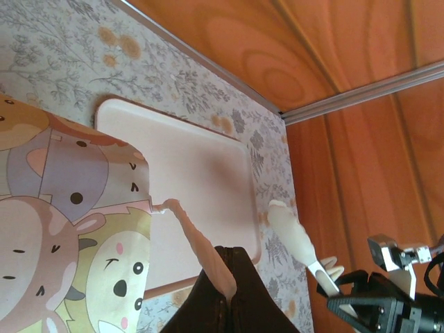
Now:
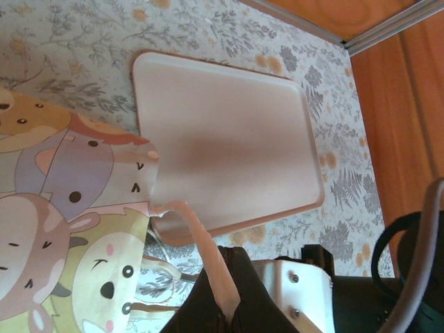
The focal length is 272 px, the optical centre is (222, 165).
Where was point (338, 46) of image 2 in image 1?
[277, 116]
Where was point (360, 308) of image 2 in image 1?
out of view
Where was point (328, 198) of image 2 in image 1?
[263, 255]
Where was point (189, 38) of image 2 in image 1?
[154, 90]
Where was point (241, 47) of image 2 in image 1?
[199, 105]
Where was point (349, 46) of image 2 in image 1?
[285, 117]
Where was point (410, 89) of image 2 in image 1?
[331, 161]
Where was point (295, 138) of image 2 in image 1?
[238, 195]
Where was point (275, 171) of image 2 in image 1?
[220, 227]
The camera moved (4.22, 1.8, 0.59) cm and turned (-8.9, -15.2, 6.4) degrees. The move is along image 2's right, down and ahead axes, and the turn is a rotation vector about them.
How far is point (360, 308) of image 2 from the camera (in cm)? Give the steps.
In image 1: out of view, so can't triangulate
Estimated depth ≈ 19.5 cm
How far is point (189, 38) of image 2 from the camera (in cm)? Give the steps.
In image 1: (154, 90)
Lens distortion: small
Corrected for the turn = (154, 90) rotated by (8.9, 15.2, -6.4) degrees = (215, 50)
Parallax in x = 215 - 189 = 26 px
Pixels from centre = 215 - 222 = -7 px
Depth = (focal length * move right - pixels from centre * move ahead) / parallax = (272 * 4.22 - (-7) * 0.59) / 26 = (1147.84 - (-4.13)) / 26 = 1151.97 / 26 = 44.3 cm
